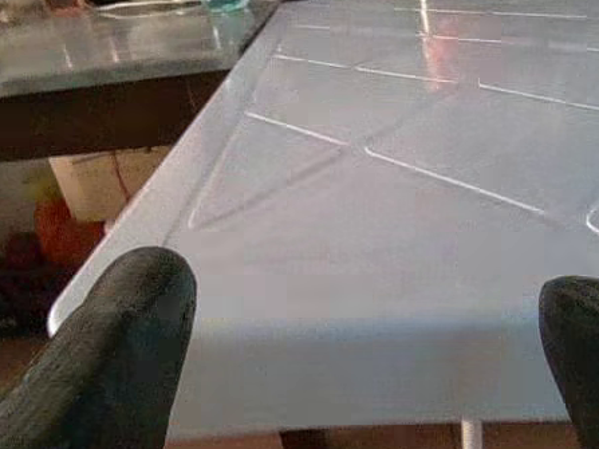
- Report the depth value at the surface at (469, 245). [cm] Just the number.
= 17.1
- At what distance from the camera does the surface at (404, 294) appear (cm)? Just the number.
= 15.3
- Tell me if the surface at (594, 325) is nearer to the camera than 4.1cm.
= No.
